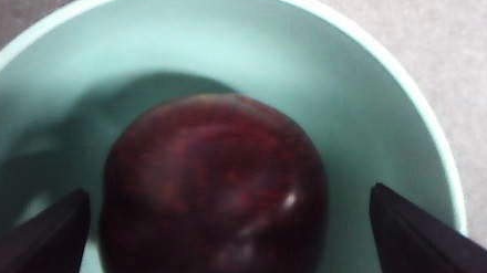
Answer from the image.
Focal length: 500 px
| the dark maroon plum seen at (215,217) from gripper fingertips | 1.9cm. |
